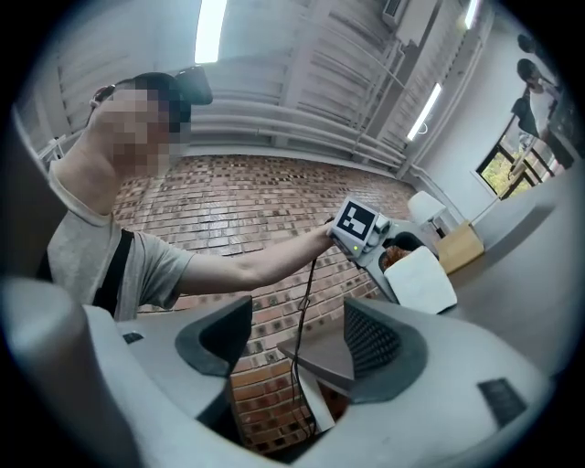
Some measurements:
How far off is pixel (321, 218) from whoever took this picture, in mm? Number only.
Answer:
1022
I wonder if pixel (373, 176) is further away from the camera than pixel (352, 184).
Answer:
yes
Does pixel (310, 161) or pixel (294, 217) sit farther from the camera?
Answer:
pixel (310, 161)
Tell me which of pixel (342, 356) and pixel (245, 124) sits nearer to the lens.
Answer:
pixel (342, 356)
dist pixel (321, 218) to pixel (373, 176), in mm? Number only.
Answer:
1583
